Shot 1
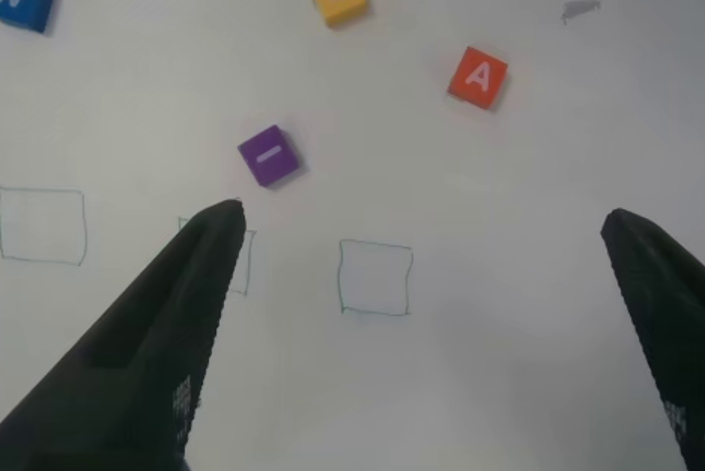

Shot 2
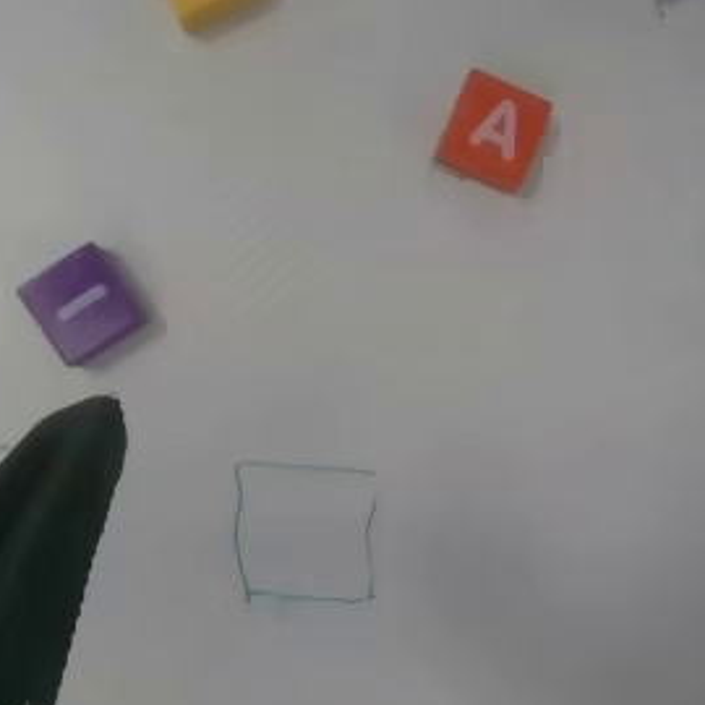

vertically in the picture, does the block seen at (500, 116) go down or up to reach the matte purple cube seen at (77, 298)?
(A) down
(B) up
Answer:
A
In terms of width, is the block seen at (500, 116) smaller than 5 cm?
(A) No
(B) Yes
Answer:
B
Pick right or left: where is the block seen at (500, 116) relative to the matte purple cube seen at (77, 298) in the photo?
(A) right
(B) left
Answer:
A
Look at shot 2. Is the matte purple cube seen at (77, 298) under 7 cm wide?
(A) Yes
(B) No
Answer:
A
